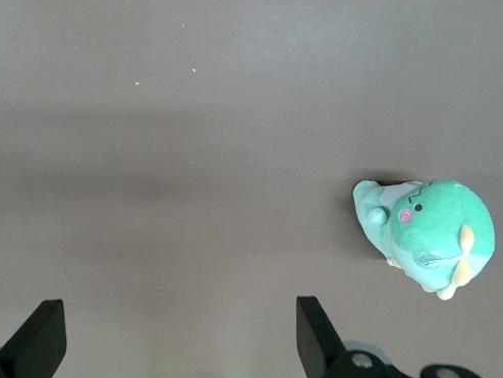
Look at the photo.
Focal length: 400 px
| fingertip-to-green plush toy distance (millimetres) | 356 |
